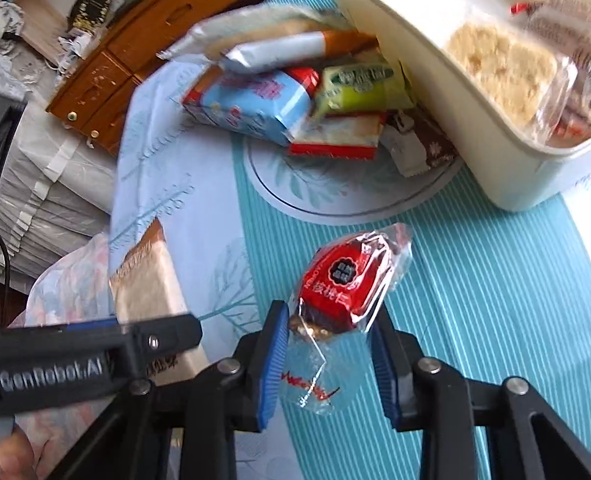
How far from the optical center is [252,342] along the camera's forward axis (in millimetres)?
90

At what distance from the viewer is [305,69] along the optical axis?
0.219 m

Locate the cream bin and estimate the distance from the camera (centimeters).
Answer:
(489,122), 10.7 centimeters

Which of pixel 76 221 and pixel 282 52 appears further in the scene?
pixel 76 221

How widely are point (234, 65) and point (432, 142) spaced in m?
0.162

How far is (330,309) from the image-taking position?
10.1 cm

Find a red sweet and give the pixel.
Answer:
(346, 285)

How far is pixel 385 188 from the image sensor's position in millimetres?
203

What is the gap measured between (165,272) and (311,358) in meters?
0.107

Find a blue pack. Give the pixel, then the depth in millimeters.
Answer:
[257,103], 225 millimeters

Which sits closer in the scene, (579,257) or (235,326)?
(579,257)

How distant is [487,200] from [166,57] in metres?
0.303

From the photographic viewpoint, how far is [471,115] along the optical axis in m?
0.123

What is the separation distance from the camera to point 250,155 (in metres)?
0.266

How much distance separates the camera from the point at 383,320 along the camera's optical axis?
96mm

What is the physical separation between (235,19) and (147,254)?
7.45 inches

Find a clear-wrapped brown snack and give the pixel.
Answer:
[573,24]

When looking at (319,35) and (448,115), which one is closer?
(448,115)

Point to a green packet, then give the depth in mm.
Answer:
(361, 88), 186 mm

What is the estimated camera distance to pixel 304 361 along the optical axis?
0.110 metres

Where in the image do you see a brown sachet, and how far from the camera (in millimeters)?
(420, 142), 185 millimeters

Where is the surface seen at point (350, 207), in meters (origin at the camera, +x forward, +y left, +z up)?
(0.210, -0.039, 0.023)

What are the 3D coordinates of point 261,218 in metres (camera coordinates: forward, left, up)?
(0.240, 0.027, 0.017)
